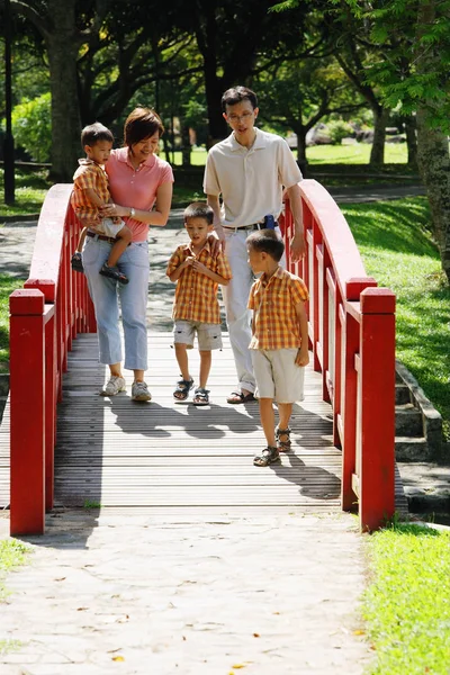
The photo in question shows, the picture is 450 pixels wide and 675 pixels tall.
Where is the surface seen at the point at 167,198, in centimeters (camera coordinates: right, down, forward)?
(-36, -85, 1362)

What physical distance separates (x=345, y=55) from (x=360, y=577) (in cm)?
5743

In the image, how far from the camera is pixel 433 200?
1001 inches

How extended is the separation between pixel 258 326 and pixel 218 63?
42.1m

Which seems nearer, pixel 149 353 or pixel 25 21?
pixel 149 353

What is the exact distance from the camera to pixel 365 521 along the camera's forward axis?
1046 centimetres

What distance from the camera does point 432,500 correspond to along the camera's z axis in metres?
14.2

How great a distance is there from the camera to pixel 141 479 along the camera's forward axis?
1177cm

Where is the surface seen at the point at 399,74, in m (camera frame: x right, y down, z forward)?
(1.55, -2.33, 19.74)

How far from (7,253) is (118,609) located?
19867 mm

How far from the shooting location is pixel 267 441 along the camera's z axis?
1233 cm

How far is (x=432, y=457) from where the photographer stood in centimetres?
1538

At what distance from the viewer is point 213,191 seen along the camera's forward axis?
1358 cm

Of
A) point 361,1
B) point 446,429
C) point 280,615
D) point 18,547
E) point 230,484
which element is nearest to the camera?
point 280,615

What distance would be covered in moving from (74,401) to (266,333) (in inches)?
85.5

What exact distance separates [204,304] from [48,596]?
552 cm

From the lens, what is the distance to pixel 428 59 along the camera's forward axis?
2146 cm

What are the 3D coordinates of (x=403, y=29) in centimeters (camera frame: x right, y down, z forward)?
(156, -270, 1948)

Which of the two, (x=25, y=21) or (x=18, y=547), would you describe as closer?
(x=18, y=547)

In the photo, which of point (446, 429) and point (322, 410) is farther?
point (446, 429)

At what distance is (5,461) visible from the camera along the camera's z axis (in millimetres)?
12342

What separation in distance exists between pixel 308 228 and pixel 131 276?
9.06ft

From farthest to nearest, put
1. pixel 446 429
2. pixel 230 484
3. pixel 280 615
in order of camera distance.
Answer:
pixel 446 429
pixel 230 484
pixel 280 615
